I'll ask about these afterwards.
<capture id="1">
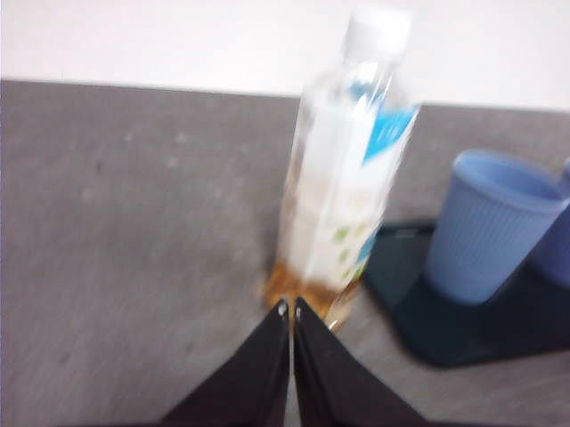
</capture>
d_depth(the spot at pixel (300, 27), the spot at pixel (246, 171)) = 215 millimeters.
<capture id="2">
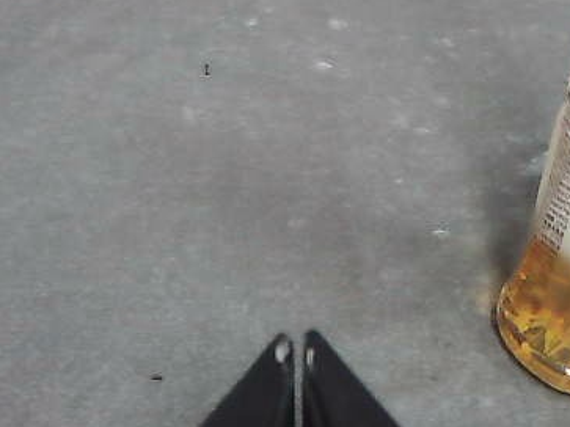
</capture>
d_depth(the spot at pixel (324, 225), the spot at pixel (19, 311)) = 49 millimeters.
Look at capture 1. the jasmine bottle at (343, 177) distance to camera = 219 millimeters.
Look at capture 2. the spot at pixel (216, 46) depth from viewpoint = 490 millimeters.
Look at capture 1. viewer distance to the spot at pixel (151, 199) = 408 millimeters.
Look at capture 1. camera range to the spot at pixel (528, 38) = 843 millimeters.
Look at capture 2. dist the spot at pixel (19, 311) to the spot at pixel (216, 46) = 262 millimeters.
